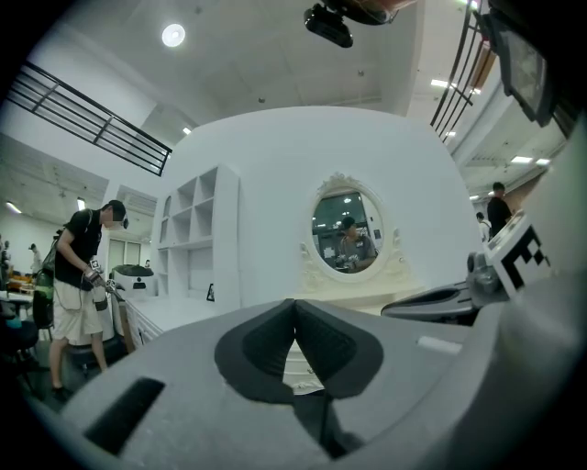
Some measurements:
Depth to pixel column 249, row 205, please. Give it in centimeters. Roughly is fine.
112 centimeters
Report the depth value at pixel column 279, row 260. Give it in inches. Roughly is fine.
37 inches
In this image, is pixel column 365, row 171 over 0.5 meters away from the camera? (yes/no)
Yes
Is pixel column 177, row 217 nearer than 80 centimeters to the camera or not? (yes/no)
No
